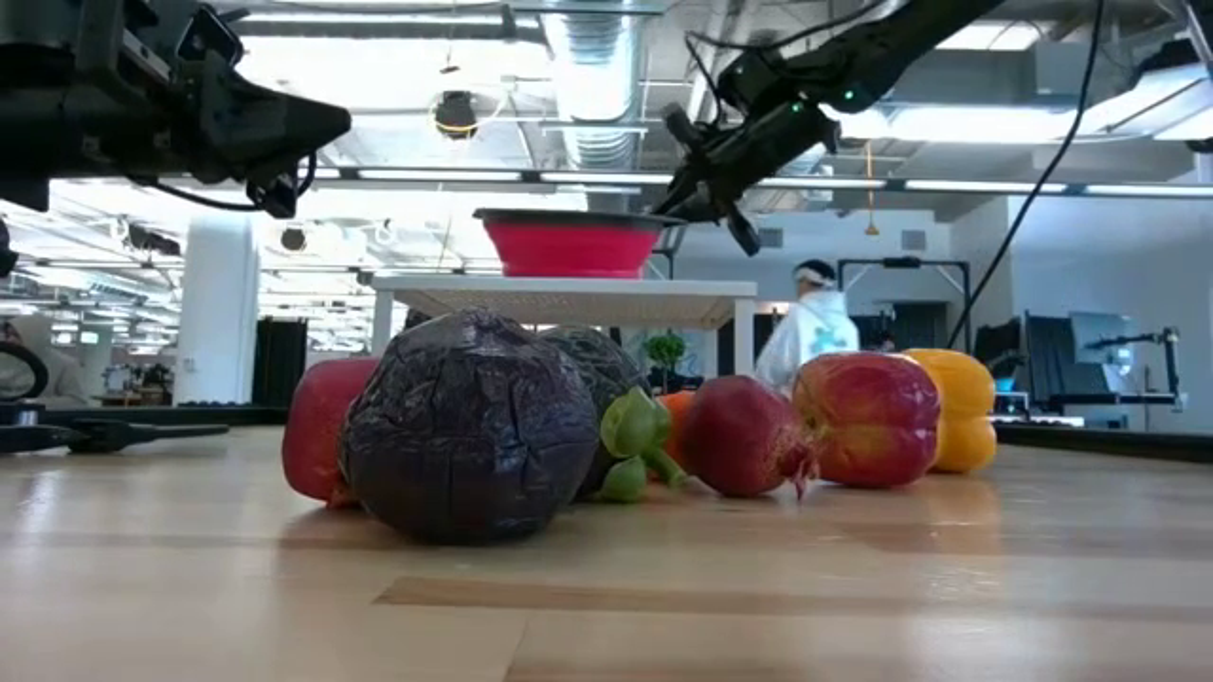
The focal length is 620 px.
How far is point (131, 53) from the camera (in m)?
0.319
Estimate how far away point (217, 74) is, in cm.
36.6
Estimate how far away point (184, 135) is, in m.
0.388
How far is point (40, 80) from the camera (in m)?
0.399
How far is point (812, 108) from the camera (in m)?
0.623
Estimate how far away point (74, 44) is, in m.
0.302
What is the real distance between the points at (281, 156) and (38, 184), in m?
0.159
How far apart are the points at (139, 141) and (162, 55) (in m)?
0.053
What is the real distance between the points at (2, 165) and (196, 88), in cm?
13.5
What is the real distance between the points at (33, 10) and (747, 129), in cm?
56.4
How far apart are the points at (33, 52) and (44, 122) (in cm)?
5.2
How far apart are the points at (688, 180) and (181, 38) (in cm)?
43.6
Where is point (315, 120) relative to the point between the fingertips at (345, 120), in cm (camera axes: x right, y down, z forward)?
-1.5, 0.3, -0.9
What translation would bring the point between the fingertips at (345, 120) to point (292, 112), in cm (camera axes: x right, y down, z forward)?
-2.8, 0.0, -1.3
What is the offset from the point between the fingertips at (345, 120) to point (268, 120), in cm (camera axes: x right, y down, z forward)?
-4.1, 0.6, -1.6
